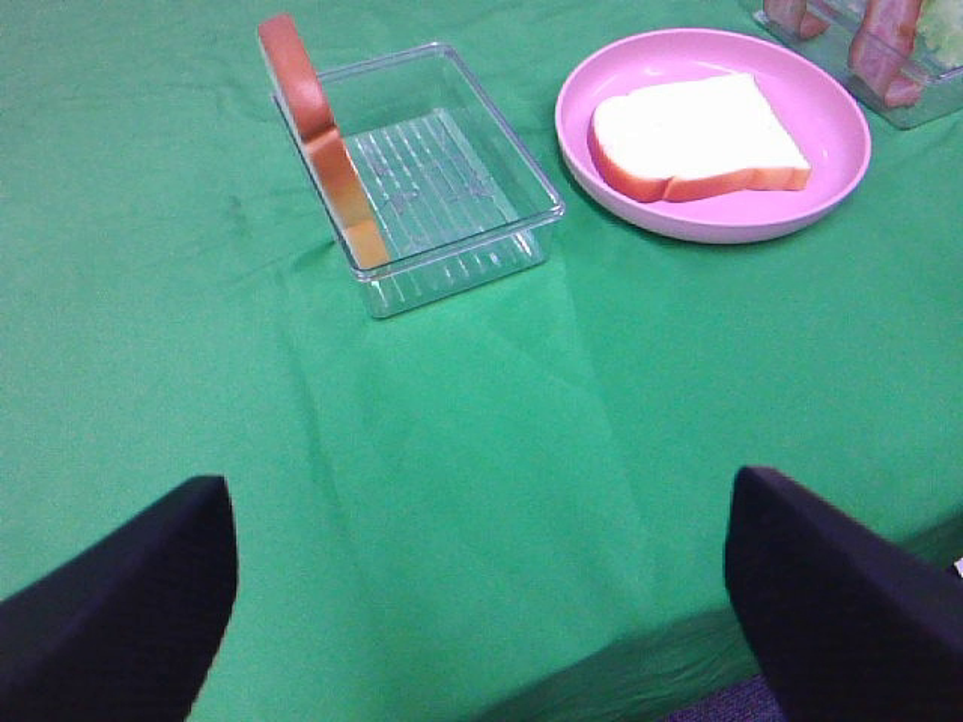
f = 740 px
- Are my finger tips less than 83 centimetres off from the bread seen at <689, 139>? Answer yes or no.
- Yes
